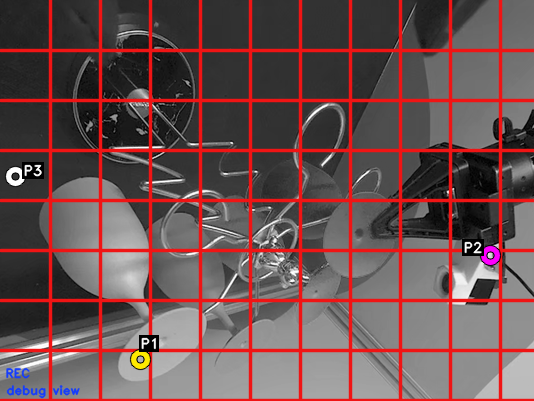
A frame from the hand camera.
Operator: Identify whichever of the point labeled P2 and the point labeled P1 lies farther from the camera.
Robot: The point labeled P2.
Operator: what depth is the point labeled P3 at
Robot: Approx. 47.5 centimetres.
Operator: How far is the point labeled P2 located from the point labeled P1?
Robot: Approx. 32.5 centimetres.
